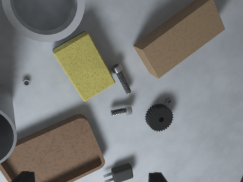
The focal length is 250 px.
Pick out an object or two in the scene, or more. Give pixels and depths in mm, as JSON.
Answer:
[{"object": "bolt", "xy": [121, 77], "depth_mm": 397}, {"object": "sponge", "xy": [84, 65], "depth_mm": 356}, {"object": "nut", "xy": [25, 84], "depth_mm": 363}, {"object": "box", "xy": [180, 36], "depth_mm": 377}, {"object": "tray", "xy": [56, 155], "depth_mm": 415}]

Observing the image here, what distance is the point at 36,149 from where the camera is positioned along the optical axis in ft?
1.314

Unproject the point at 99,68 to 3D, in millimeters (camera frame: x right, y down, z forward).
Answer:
(-31, -33, 365)

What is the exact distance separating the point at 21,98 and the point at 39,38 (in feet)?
0.363

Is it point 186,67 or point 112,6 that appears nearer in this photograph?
point 112,6

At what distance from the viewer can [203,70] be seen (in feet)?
1.492

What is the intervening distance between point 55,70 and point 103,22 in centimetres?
9.9

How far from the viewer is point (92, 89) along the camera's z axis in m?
0.372

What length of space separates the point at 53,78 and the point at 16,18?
0.109 metres

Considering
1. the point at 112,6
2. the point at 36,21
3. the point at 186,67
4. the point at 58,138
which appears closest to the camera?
the point at 36,21

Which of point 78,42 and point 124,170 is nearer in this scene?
point 78,42

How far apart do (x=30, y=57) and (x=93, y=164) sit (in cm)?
21.1

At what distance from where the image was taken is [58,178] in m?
0.431

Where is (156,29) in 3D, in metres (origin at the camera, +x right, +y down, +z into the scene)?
(0.054, -0.096, 0.396)

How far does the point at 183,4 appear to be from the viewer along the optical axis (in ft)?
1.317

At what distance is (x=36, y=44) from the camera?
0.352 meters

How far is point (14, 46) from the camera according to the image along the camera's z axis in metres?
0.344

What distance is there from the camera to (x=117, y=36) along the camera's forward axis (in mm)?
385
